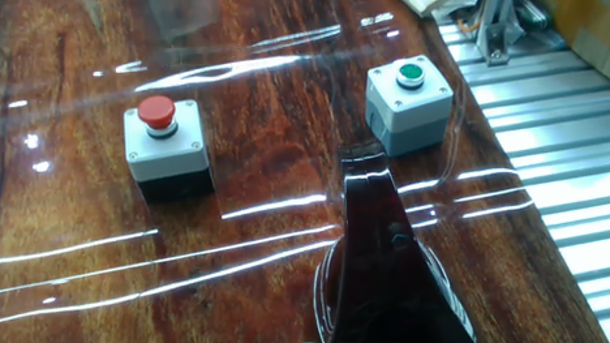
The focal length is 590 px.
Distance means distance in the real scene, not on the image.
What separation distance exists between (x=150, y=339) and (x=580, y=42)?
2.021 feet

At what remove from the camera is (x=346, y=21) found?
808mm

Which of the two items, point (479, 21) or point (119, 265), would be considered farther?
point (479, 21)

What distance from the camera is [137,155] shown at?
57.4 cm

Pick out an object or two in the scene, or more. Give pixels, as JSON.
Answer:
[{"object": "vessel", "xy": [382, 260]}]

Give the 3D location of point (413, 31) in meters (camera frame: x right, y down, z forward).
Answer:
(0.147, -0.188, 0.790)

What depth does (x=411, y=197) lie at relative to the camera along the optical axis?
2.021 feet

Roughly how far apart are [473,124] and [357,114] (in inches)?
5.38

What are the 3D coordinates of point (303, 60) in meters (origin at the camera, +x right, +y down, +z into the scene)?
(-0.002, -0.141, 0.759)

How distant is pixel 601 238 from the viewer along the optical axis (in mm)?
577

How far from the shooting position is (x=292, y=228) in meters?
0.596

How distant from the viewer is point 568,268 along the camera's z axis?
557 millimetres

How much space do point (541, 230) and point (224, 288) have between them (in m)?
0.321

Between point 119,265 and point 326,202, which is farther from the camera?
point 326,202

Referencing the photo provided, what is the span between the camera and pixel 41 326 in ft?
1.771

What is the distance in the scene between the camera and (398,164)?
64.4 centimetres

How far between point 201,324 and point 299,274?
0.099 metres

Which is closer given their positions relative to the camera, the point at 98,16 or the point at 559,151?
the point at 559,151
